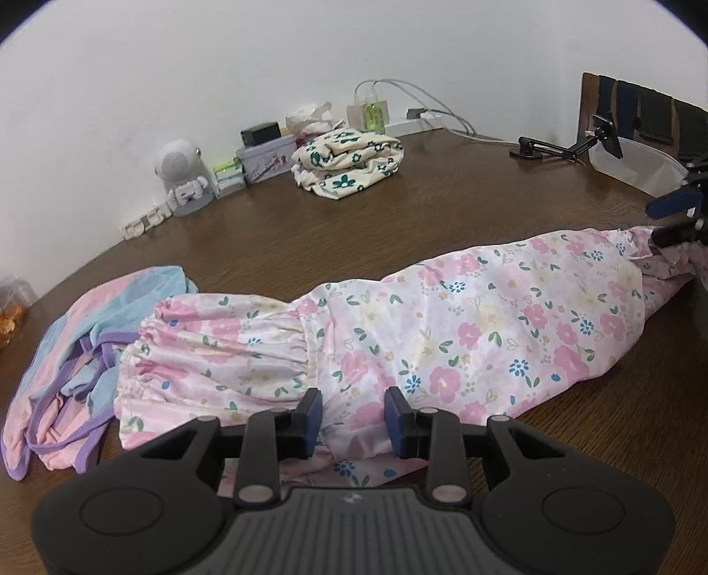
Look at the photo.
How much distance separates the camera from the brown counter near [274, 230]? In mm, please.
358
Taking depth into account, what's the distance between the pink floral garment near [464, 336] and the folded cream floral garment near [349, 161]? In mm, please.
333
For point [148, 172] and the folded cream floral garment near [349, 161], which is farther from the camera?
point [148, 172]
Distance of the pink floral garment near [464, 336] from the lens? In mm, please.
159
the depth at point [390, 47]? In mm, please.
527
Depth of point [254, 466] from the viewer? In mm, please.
69
